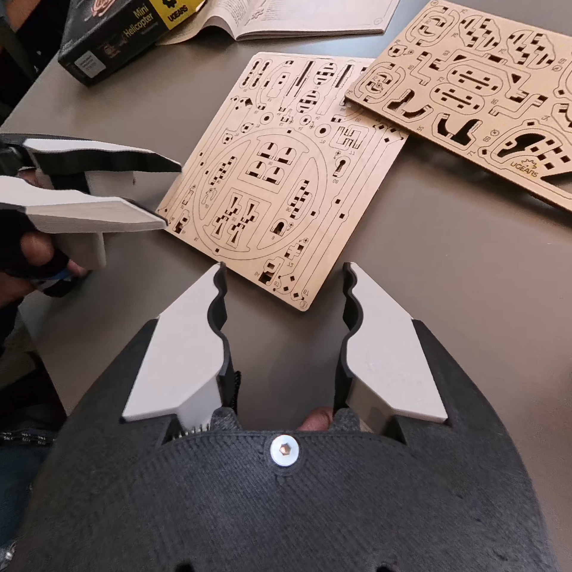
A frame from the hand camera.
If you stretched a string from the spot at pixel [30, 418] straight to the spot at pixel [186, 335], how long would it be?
Around 35.1 cm.

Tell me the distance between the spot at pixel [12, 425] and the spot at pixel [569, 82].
I get 54.5 cm.

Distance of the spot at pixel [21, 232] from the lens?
Looks like 13.5 cm.

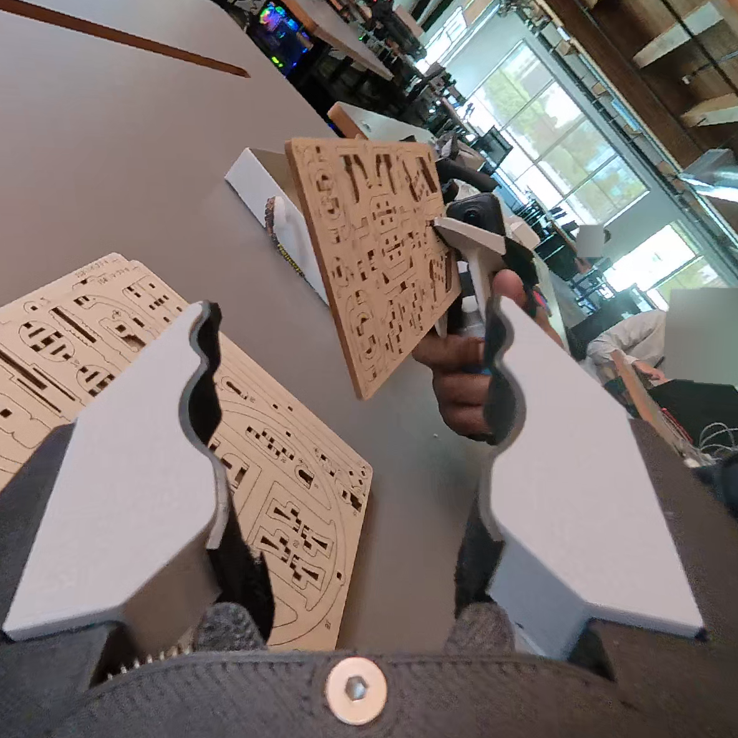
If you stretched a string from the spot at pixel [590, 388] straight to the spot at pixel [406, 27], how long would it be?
Around 448.0 cm.

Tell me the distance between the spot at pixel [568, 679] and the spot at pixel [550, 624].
I get 1.5 cm.

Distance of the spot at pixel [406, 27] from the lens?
Looks like 373.3 cm.

